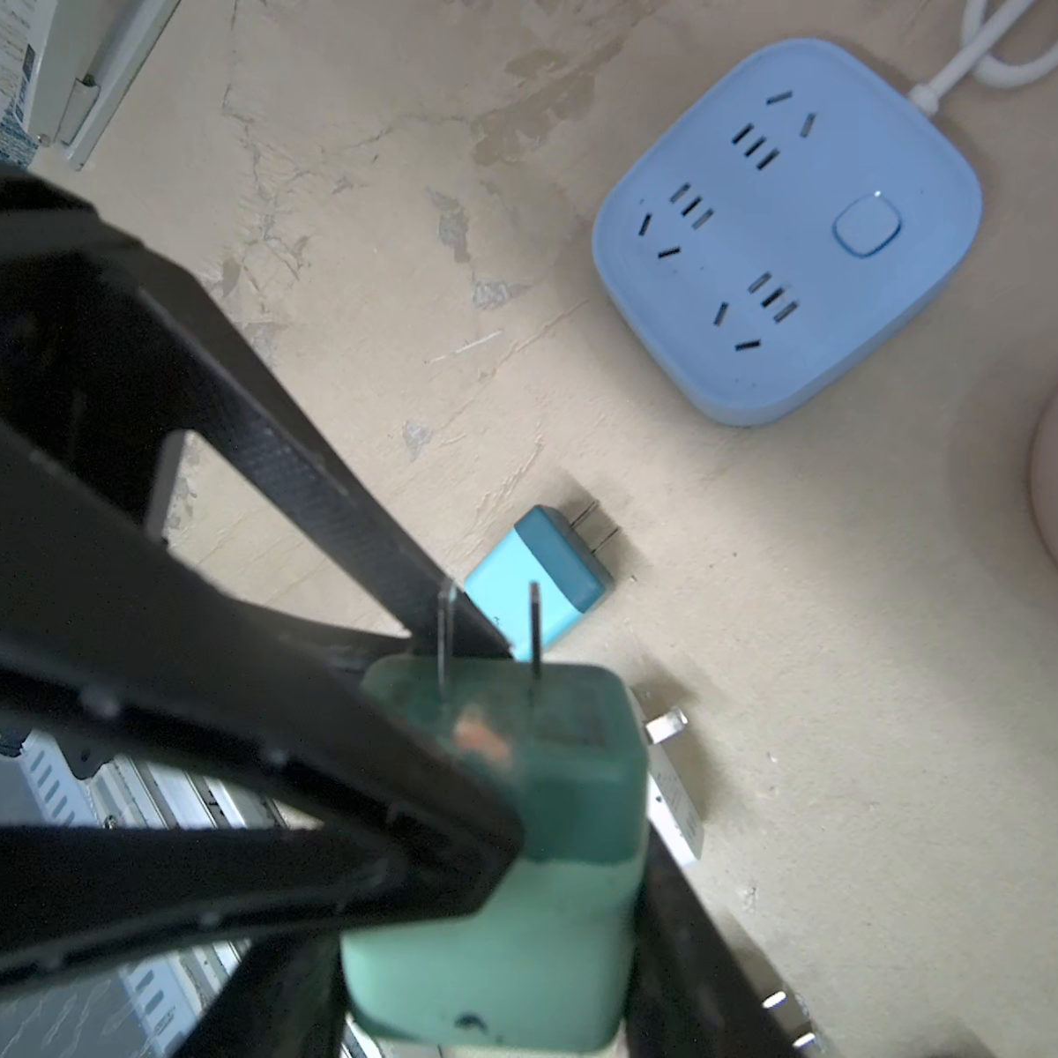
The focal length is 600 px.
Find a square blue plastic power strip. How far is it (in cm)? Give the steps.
Location: (788, 226)
Endpoints: (685, 114), (880, 341)
Size in the image = √((880 - 685)² + (341 - 114)²) = 299 px
Physical size ≈ 9.9 cm
Depth = focal length × physical size / size in the image = 600 × 9.9 / 299 = 19.9 cm
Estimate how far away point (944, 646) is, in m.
0.194
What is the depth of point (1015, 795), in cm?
18.5
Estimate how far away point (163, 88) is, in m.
0.370
